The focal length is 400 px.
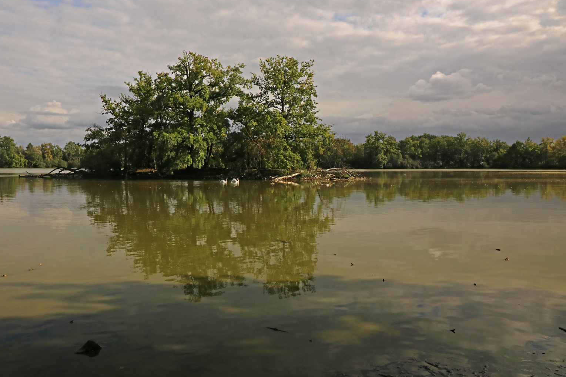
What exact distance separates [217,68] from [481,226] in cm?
3571

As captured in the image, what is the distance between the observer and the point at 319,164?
154 ft

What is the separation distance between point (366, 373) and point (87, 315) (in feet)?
10.6

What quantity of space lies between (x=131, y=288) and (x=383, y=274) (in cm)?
376

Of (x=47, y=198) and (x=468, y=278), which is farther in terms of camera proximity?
(x=47, y=198)

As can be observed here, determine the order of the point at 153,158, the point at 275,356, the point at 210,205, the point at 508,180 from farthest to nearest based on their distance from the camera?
the point at 153,158
the point at 508,180
the point at 210,205
the point at 275,356

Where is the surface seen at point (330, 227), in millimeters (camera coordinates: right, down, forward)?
(1280, 1043, 10739)

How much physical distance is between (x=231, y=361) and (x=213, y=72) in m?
40.0

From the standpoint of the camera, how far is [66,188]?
28486mm

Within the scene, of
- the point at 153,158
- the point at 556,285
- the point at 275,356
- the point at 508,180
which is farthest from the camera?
the point at 153,158

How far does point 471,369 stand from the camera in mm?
3444

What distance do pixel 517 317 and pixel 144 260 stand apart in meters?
5.86

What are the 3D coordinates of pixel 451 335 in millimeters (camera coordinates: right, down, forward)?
(1717, 1492, 4078)

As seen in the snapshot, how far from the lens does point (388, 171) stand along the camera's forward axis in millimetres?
73201

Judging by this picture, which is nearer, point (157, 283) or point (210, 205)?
point (157, 283)

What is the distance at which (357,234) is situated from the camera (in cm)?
967

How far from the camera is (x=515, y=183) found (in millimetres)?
30979

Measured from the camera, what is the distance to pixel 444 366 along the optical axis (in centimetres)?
349

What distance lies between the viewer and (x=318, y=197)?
68.1 ft

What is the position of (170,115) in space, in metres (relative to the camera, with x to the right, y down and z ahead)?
(-11.24, -7.35, 39.87)

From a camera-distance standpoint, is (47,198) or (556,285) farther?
(47,198)

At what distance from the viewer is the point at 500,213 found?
13.1 m

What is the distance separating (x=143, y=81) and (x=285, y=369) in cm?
4338
